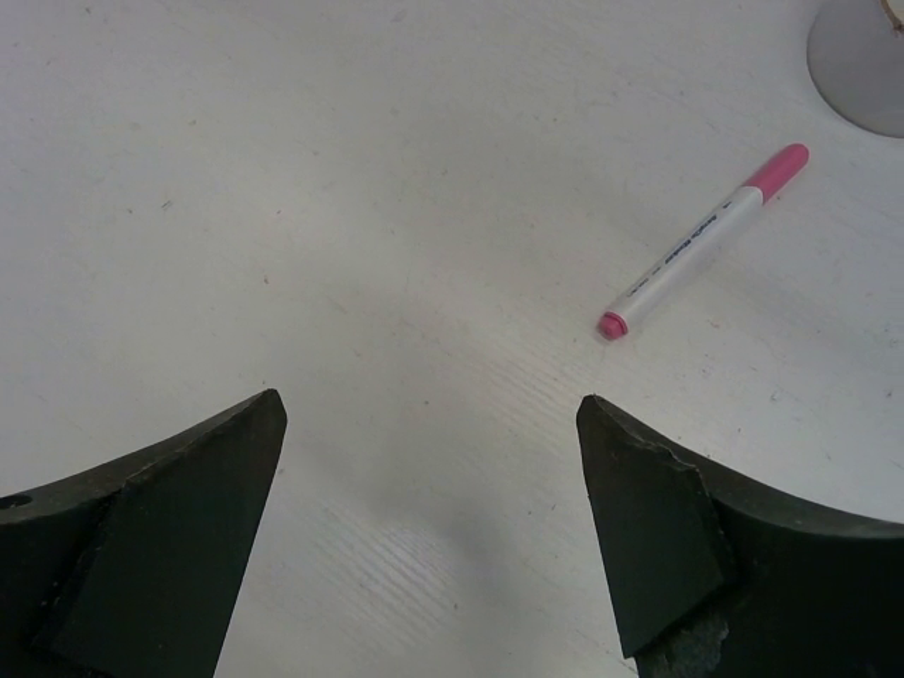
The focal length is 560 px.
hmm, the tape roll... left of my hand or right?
right
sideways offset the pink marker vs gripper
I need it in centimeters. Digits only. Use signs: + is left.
-11.6
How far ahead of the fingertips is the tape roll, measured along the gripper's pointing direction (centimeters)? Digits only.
16.0
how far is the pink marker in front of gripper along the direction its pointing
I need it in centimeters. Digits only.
10.7
